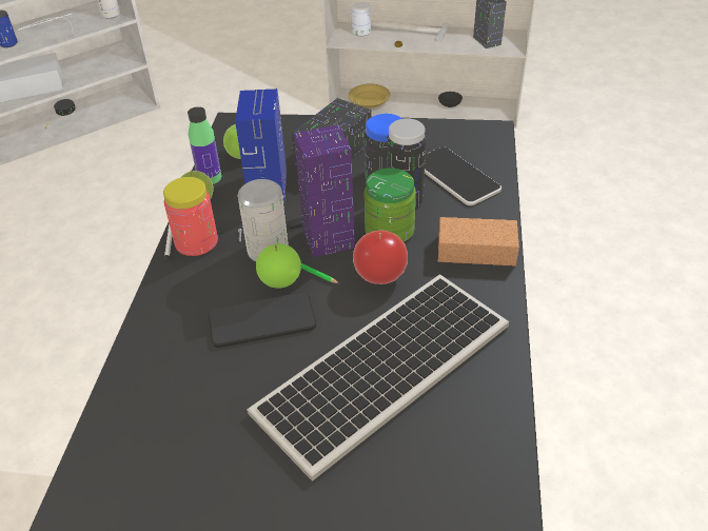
The can at 262,215 — depth, in centimetres?
Answer: ~107.7 cm
Please determine how far apart the box at 326,189 and point 53,366 are. [centimetres]
Answer: ~138.9 cm
For the log: distance between the can at 262,215 and the phone at 459,176, in centimetres?
Answer: ~38.7 cm
How far into the scene is the phone at 459,176, counting from the camera, in centimetres?
Answer: ~128.4 cm
is the box at 326,189 further away than 300 cm from cam
Answer: No
Find the depth of point 393,175. [centimetres]
Answer: ~114.0 cm
From the camera, how far is point 325,250, in centimetres?
Answer: ~115.4 cm
